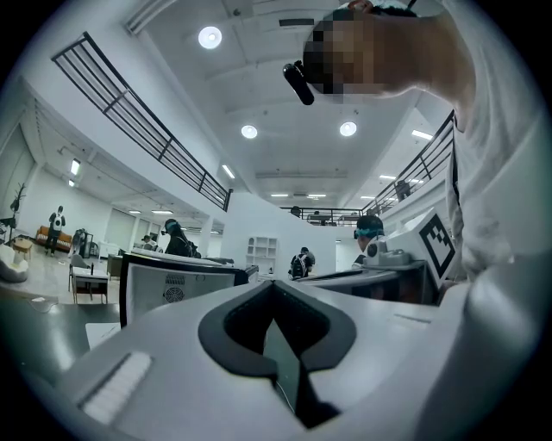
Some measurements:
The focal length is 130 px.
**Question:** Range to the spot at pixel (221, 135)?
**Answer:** Estimated at 416 cm.

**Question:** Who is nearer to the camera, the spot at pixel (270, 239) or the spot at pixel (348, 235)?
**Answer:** Looks like the spot at pixel (270, 239).

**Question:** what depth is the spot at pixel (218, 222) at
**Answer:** Maybe 461 cm.

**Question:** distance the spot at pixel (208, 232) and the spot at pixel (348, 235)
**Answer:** Somewhere around 558 cm.

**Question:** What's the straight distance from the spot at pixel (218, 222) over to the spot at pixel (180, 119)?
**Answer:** Somewhere around 354 cm.

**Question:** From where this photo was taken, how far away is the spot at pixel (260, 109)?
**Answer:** Roughly 370 cm.

